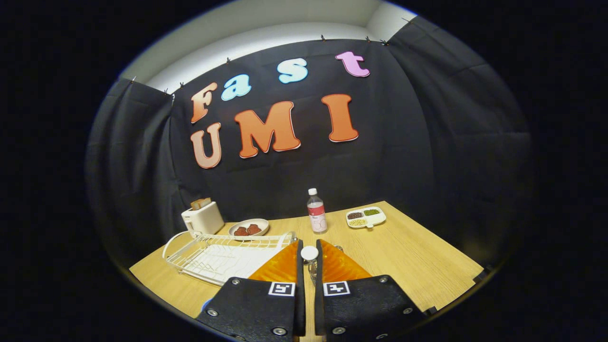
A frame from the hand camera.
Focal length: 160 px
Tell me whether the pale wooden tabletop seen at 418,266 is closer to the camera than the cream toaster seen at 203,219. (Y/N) Y
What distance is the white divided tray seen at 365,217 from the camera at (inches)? roughly 21.2in
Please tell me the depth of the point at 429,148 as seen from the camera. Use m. roughly 0.694m
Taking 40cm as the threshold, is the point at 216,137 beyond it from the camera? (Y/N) Y
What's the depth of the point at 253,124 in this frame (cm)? roughly 75.0cm
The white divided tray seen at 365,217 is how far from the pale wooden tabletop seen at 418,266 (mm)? roughly 311mm
